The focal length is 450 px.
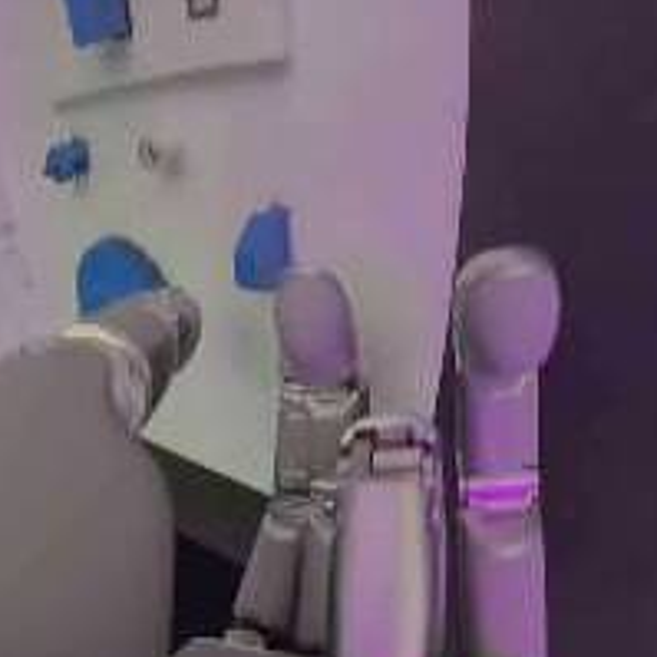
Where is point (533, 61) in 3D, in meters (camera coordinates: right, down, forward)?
(0.055, -0.055, 0.108)

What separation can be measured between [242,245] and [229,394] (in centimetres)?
7.3

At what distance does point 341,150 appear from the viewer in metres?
0.136

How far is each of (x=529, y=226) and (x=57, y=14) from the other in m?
0.176

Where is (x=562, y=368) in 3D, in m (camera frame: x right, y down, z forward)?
(0.076, 0.008, 0.140)

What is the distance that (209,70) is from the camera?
0.137 m

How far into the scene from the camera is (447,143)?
125 millimetres

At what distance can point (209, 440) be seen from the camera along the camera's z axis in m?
0.219

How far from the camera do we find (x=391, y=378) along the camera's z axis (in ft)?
0.541

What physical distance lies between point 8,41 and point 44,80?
28 mm

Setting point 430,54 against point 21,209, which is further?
point 21,209

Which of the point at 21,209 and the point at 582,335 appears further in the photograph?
the point at 21,209

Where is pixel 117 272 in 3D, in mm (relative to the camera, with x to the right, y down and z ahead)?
(-88, -21, 177)

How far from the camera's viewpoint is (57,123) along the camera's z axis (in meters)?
0.168

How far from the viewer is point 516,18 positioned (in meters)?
0.105

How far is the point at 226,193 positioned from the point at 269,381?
6.5 centimetres

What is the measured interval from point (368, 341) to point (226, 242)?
0.060 meters

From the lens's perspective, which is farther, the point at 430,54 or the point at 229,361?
the point at 229,361

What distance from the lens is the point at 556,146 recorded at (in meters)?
0.115

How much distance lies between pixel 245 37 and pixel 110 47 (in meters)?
0.056

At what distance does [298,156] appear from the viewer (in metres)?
0.142
